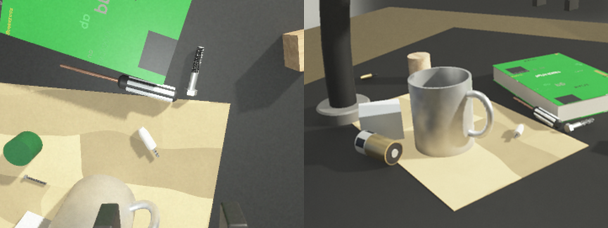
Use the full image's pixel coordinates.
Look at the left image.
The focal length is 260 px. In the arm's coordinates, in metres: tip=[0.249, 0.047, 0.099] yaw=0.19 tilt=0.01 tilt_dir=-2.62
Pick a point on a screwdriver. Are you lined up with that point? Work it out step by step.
Screwdriver: pixel (136, 85)
Going straight down, the gripper lands at: (169, 103)
Offset right in the image ≈ -0.034 m
Offset up in the image ≈ 0.024 m
Image right, in the arm's axes = (cos(yaw), sin(yaw)) = (cos(0.19), sin(0.19)) = (0.982, 0.189)
Image up, in the arm's axes = (-sin(yaw), cos(yaw)) = (-0.189, 0.982)
Move = offset right × image right + offset up × image up = -0.034 × (0.982, 0.189) + 0.024 × (-0.189, 0.982) = (-0.038, 0.017) m
Target = tip + move = (0.249, 0.047) + (-0.038, 0.017) = (0.211, 0.064) m
Length of the move = √((-0.038)² + 0.017²) = 0.042 m
Lined up (within 0.02 m)? 0.042 ≥ 0.02, so no
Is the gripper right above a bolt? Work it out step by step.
Bolt: pixel (194, 73)
Going straight down, the gripper lands at: (169, 103)
Offset right in the image ≈ 0.025 m
Offset up in the image ≈ 0.034 m
Image right, in the arm's axes = (cos(yaw), sin(yaw)) = (cos(0.19), sin(0.19)) = (0.982, 0.189)
Image up, in the arm's axes = (-sin(yaw), cos(yaw)) = (-0.189, 0.982)
Move = offset right × image right + offset up × image up = 0.025 × (0.982, 0.189) + 0.034 × (-0.189, 0.982) = (0.018, 0.038) m
Target = tip + move = (0.249, 0.047) + (0.018, 0.038) = (0.267, 0.085) m
Length of the move = √(0.018² + 0.038²) = 0.042 m
Lined up (within 0.02 m)? 0.042 ≥ 0.02, so no
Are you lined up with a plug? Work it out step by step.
Plug: pixel (147, 140)
Going straight down, the gripper lands at: (169, 103)
Offset right in the image ≈ -0.025 m
Offset up in the image ≈ -0.039 m
Image right, in the arm's axes = (cos(yaw), sin(yaw)) = (cos(0.19), sin(0.19)) = (0.982, 0.189)
Image up, in the arm's axes = (-sin(yaw), cos(yaw)) = (-0.189, 0.982)
Move = offset right × image right + offset up × image up = -0.025 × (0.982, 0.189) + (-0.039) × (-0.189, 0.982) = (-0.017, -0.043) m
Target = tip + move = (0.249, 0.047) + (-0.017, -0.043) = (0.232, 0.004) m
Length of the move = √((-0.017)² + (-0.043)²) = 0.046 m
Lined up (within 0.02 m)? 0.046 ≥ 0.02, so no
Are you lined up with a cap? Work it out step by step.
Cap: pixel (23, 148)
Going straight down, the gripper lands at: (169, 103)
Offset right in the image ≈ -0.157 m
Offset up in the image ≈ -0.040 m
Image right, in the arm's axes = (cos(yaw), sin(yaw)) = (cos(0.19), sin(0.19)) = (0.982, 0.189)
Image up, in the arm's axes = (-sin(yaw), cos(yaw)) = (-0.189, 0.982)
Move = offset right × image right + offset up × image up = -0.157 × (0.982, 0.189) + (-0.040) × (-0.189, 0.982) = (-0.147, -0.069) m
Target = tip + move = (0.249, 0.047) + (-0.147, -0.069) = (0.102, -0.022) m
Length of the move = √((-0.147)² + (-0.069)²) = 0.162 m
Lined up (within 0.02 m)? 0.162 ≥ 0.02, so no
